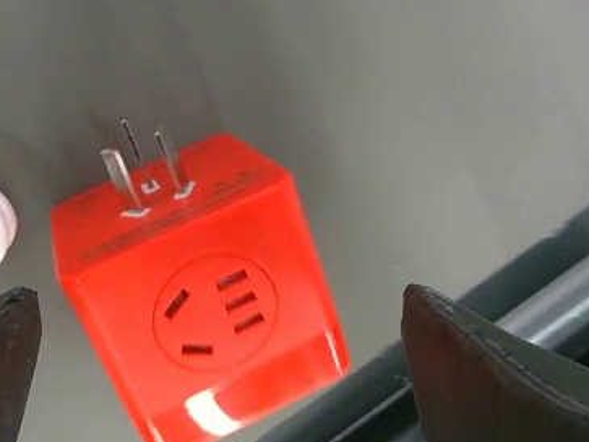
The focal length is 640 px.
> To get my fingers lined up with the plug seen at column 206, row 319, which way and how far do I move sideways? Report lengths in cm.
0.3 left
